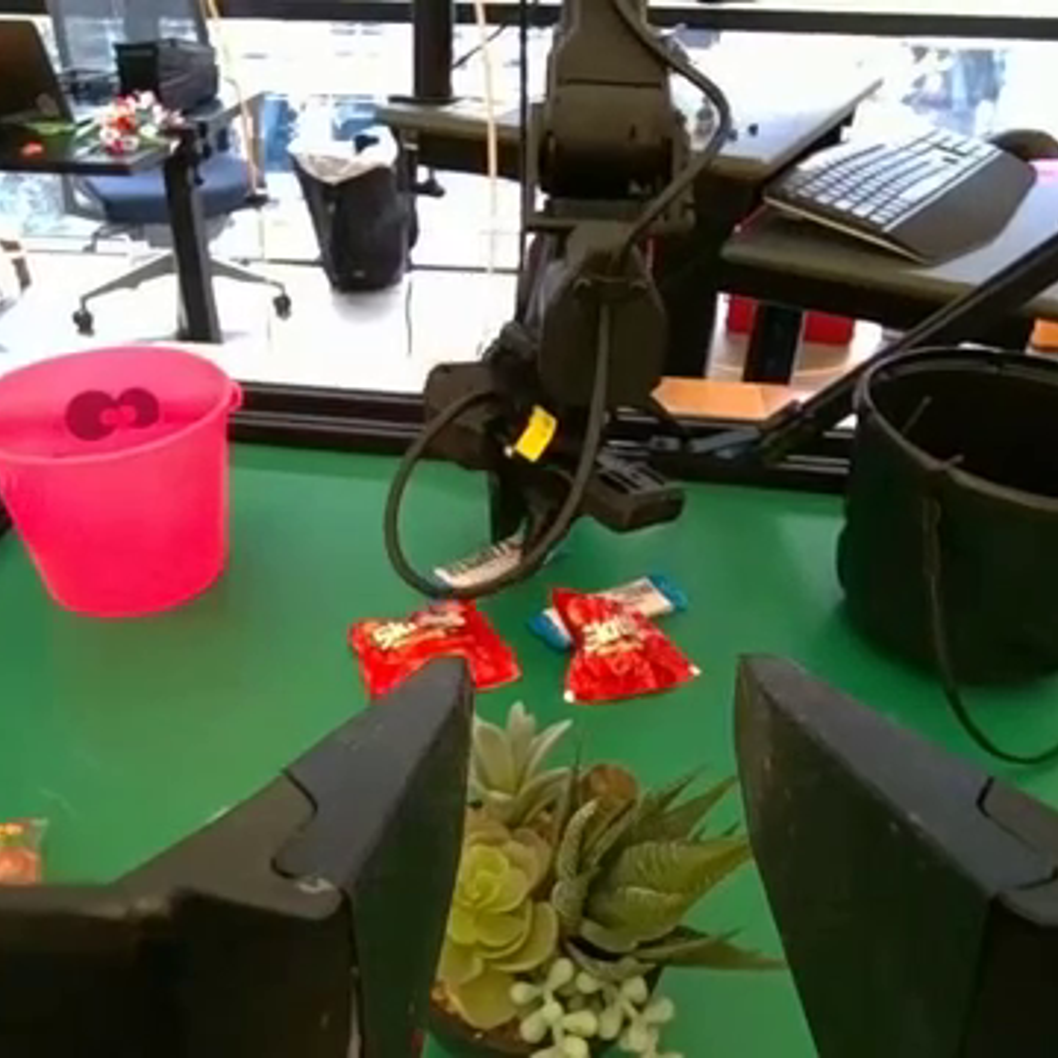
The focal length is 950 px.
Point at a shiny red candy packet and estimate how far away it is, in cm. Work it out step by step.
Location: (448, 630)
Opposite edges: (354, 651), (504, 643)
Apparent size = sqrt((504 - 354)^2 + (651 - 643)^2) = 150 px
Physical size ≈ 8.5 cm
Distance = focal length * physical size / apparent size = 950 * 8.5 / 150 = 53.8 cm
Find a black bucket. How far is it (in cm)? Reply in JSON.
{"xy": [1009, 495], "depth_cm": 43.1}
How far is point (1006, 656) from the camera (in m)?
0.492
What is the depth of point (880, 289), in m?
0.902
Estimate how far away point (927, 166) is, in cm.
108.2
